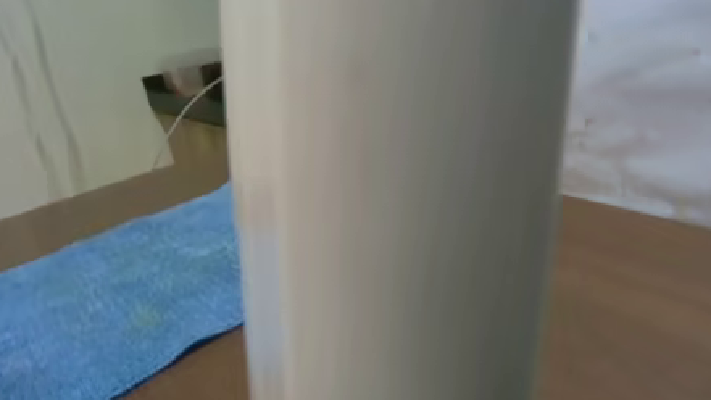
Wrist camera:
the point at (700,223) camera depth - 428 mm
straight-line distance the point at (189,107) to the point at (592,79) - 1104 mm
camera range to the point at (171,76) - 1640 mm
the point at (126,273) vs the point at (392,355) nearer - the point at (392,355)
